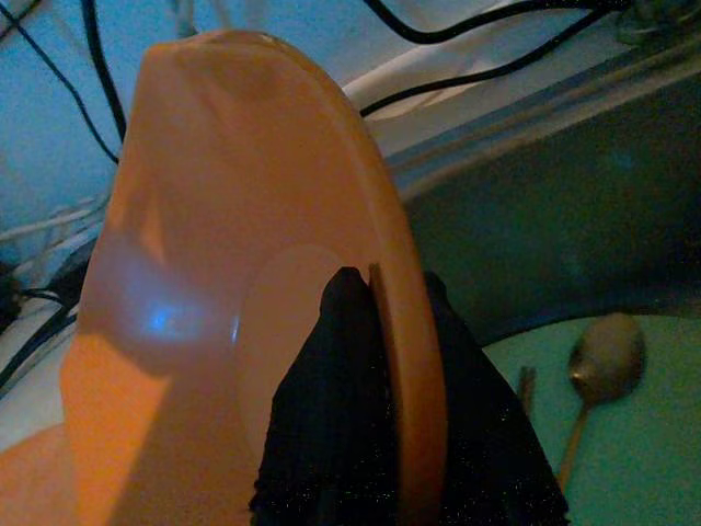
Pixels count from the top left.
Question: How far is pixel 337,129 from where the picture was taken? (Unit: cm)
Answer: Approximately 7.7 centimetres

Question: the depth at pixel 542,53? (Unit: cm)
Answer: Approximately 27.5 centimetres

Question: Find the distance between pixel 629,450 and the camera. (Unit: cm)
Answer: Approximately 23.6 centimetres

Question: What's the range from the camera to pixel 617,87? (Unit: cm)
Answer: Approximately 22.9 centimetres

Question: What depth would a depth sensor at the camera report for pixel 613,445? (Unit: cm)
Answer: Approximately 24.2 centimetres

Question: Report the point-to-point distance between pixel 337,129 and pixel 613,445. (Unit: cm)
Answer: Approximately 25.6 centimetres

